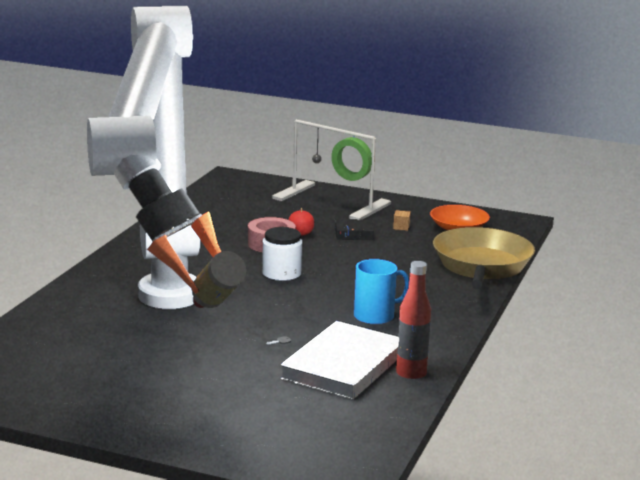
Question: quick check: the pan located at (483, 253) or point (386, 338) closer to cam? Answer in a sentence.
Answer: Of the pan located at (483, 253) and point (386, 338), the shallower in depth is point (386, 338).

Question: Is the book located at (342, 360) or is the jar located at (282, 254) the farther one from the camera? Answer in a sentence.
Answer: Depth comparison of the book located at (342, 360) and the jar located at (282, 254): the farther is the jar.

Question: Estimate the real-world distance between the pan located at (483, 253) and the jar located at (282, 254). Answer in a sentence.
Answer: A straight line from the pan located at (483, 253) to the jar located at (282, 254) would be 0.53 meters long.

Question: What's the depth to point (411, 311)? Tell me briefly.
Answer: Point (411, 311) is at a depth of 2.54 meters.

